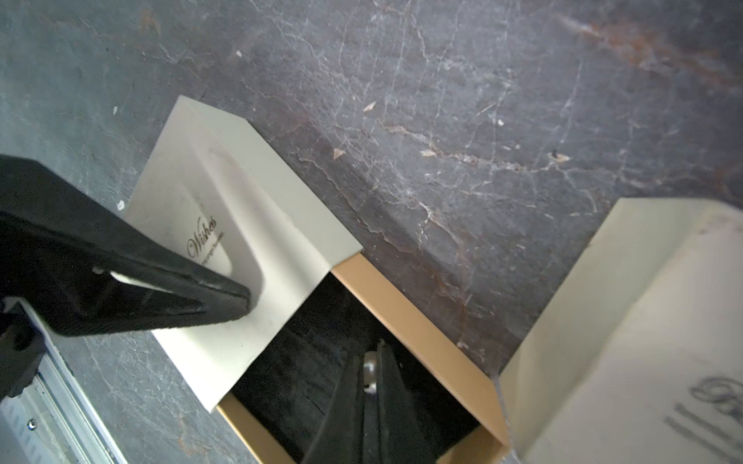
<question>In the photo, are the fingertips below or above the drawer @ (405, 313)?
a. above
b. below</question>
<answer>b. below</answer>
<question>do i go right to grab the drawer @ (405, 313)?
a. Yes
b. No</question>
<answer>a. Yes</answer>
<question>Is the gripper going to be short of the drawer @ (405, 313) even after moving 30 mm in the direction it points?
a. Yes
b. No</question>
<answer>b. No</answer>
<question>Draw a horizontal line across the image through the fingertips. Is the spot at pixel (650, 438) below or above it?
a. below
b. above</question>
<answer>a. below</answer>
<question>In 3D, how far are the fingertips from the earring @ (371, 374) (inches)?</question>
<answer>0.3 in</answer>
